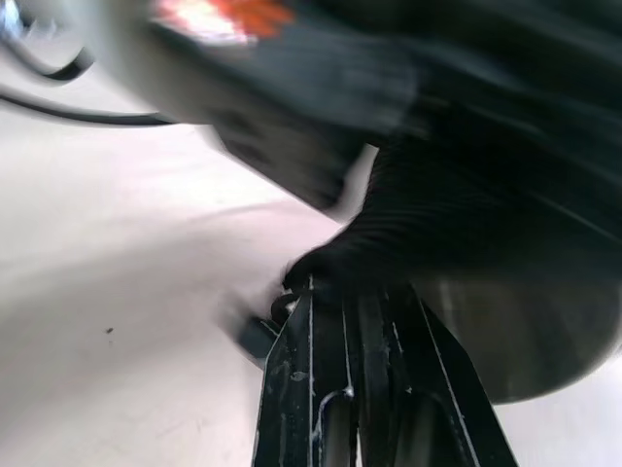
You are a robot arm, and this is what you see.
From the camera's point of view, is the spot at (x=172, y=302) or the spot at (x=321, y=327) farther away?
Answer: The spot at (x=172, y=302), it's more distant.
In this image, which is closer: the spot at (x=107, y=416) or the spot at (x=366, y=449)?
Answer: The spot at (x=366, y=449).
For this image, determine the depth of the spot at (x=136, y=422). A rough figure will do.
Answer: Somewhere near 134 mm.
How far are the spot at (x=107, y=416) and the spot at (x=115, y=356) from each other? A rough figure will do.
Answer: Approximately 24 mm.
